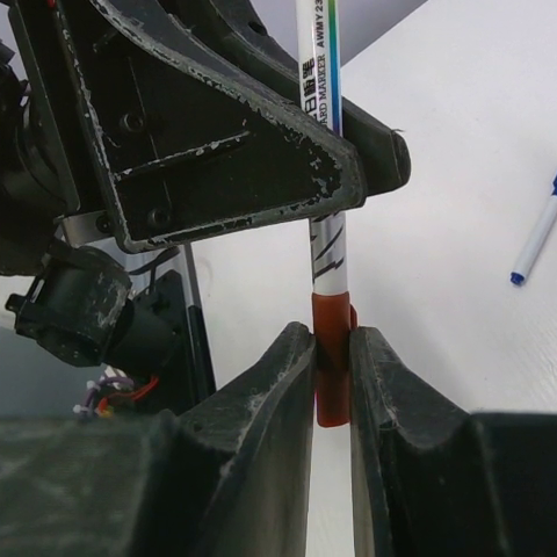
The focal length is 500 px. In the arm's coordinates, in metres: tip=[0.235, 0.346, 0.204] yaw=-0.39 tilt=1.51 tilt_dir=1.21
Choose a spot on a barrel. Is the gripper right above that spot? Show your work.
Barrel: at (328, 253)
Going straight down, the gripper lands at: (332, 337)
Gap right in the image ≈ 0.013 m
Gap up in the image ≈ 0.011 m
Image right, in the arm's axes = (cos(yaw), sin(yaw)) = (cos(-0.39), sin(-0.39)) = (0.925, -0.380)
Image up, in the arm's axes = (-sin(yaw), cos(yaw)) = (0.380, 0.925)
Move = gap right · image right + gap up · image up = 0.013 · (0.925, -0.380) + 0.011 · (0.380, 0.925) = (0.016, 0.005) m
New position = tip + move = (0.235, 0.346) + (0.016, 0.005) = (0.251, 0.351) m
Distance to move = √(0.016² + 0.005²) = 0.017 m
Lined up (within 0.02 m)? 0.017 < 0.02, so yes
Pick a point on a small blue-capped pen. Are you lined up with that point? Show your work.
Small blue-capped pen: at (545, 221)
Going straight down, the gripper lands at: (332, 337)
Gap right in the image ≈ 0.063 m
Gap up in the image ≈ 0.165 m
Image right, in the arm's axes = (cos(yaw), sin(yaw)) = (cos(-0.39), sin(-0.39)) = (0.925, -0.380)
Image up, in the arm's axes = (-sin(yaw), cos(yaw)) = (0.380, 0.925)
Move = gap right · image right + gap up · image up = 0.063 · (0.925, -0.380) + 0.165 · (0.380, 0.925) = (0.121, 0.129) m
New position = tip + move = (0.235, 0.346) + (0.121, 0.129) = (0.356, 0.475) m
Distance to move = √(0.121² + 0.129²) = 0.177 m
Lined up (within 0.02 m)? 0.177 ≥ 0.02, so no
